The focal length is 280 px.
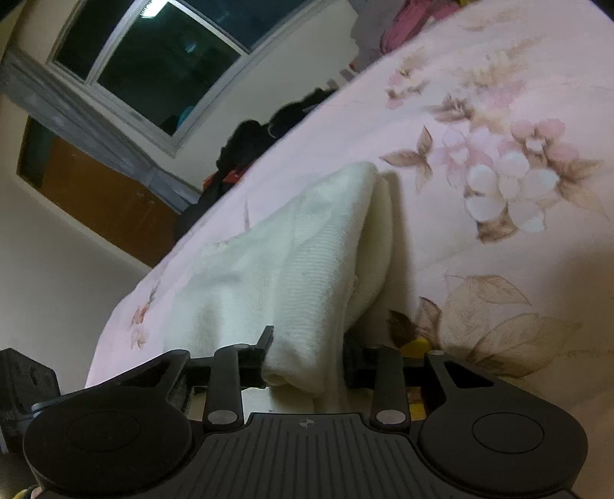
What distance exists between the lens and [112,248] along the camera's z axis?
237.3cm

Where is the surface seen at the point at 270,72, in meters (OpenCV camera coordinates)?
(-0.213, -1.180, 1.469)

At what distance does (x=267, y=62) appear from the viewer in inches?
55.94

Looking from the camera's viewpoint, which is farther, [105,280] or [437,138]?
[105,280]

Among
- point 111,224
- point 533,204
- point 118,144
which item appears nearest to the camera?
point 533,204

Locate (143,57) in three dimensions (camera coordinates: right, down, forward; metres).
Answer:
(-1.078, -1.380, 1.303)

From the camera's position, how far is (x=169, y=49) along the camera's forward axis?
1301mm

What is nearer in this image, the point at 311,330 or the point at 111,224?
the point at 311,330

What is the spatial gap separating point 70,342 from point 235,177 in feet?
6.441

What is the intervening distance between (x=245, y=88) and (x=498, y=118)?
1793 mm

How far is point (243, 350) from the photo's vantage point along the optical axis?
0.096 m

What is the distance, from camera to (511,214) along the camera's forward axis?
0.118 m

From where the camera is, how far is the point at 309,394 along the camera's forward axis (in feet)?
0.322

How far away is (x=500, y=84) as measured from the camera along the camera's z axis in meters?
0.150

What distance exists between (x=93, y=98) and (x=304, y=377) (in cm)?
234.4

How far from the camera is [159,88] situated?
1.495 metres

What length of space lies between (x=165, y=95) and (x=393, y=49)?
151.4 centimetres

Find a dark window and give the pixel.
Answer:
[153, 57]
